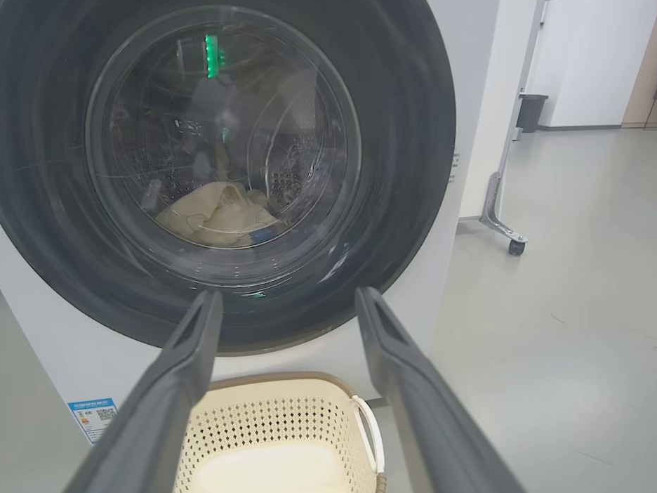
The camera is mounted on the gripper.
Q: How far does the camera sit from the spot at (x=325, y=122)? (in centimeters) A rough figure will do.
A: 43 centimeters
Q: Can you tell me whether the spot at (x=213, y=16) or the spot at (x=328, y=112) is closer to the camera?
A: the spot at (x=213, y=16)
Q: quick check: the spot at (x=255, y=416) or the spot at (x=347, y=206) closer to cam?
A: the spot at (x=347, y=206)
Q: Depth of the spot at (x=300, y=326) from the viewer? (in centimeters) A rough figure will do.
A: 46 centimeters
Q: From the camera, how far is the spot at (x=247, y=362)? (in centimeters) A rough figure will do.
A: 52 centimeters
